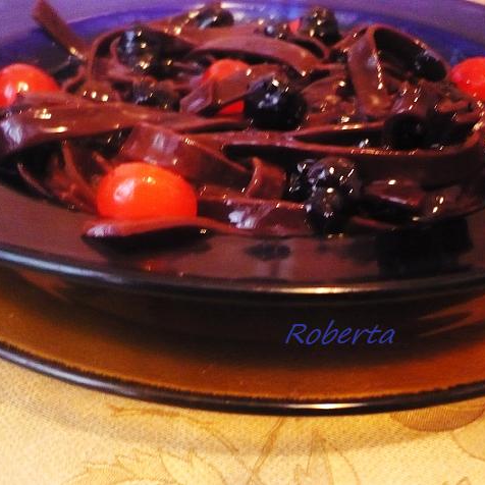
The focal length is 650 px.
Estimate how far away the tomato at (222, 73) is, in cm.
21.7
